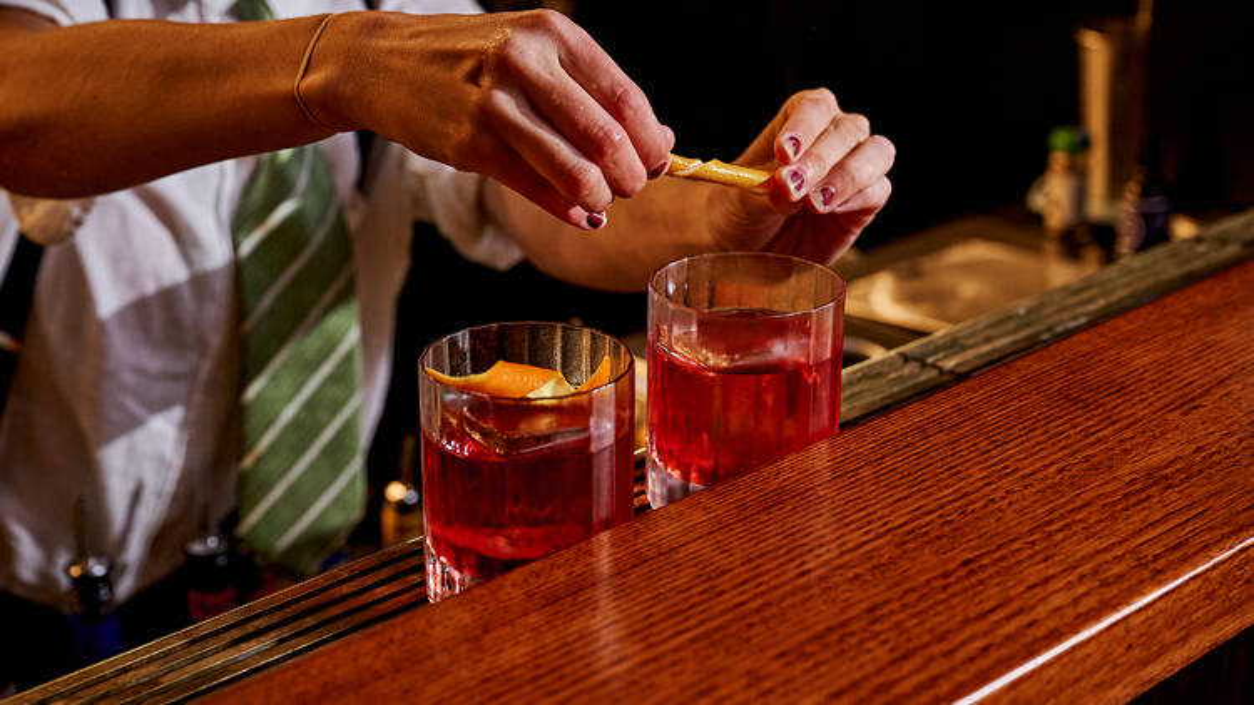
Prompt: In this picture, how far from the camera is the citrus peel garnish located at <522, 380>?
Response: 70.9 cm

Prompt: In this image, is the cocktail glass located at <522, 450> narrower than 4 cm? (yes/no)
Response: no

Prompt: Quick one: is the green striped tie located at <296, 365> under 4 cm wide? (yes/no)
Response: no

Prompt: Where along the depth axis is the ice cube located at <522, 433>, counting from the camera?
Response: 67.2 cm

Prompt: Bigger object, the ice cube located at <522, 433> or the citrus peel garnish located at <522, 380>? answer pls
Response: the citrus peel garnish

